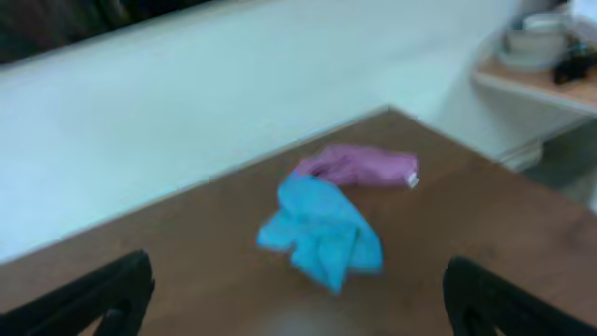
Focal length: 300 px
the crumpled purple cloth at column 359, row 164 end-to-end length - 10 inches
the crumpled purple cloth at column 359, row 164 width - 3 inches
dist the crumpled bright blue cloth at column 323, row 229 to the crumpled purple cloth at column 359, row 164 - 7 inches
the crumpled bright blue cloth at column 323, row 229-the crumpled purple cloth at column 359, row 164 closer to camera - The crumpled bright blue cloth
